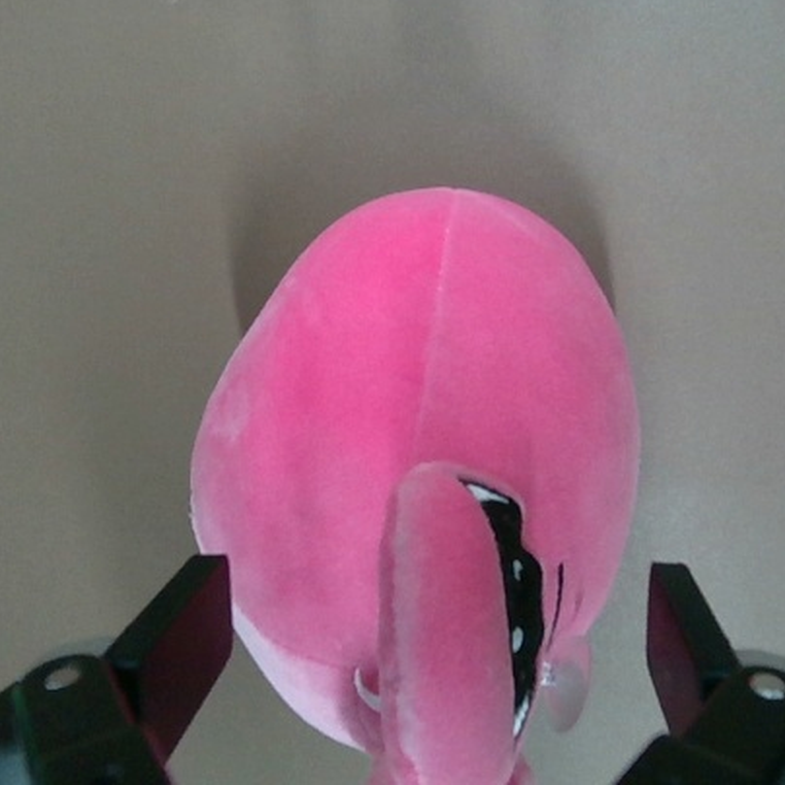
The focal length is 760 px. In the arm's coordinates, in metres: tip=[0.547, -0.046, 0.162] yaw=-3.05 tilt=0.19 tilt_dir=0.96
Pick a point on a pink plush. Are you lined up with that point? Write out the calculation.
Pink plush: at (475, 511)
Spot straight below the gripper: (439, 611)
Error right in the picture ≈ 0.010 m
Error up in the picture ≈ 0.027 m
Picture right, in the arm's axes = (cos(yaw), sin(yaw)) = (cos(-3.05), sin(-3.05)) = (-0.996, -0.091)
Picture up, in the arm's axes = (-sin(yaw), cos(yaw)) = (0.091, -0.996)
Move = error right × picture right + error up × picture up = 0.010 × (-0.996, -0.091) + 0.027 × (0.091, -0.996) = (-0.008, -0.028) m
New position = tip + move = (0.547, -0.046) + (-0.008, -0.028) = (0.539, -0.074) m
Distance to move = √((-0.008)² + (-0.028)²) = 0.029 m
Lined up (within 0.02 m)? 0.029 ≥ 0.02, so no
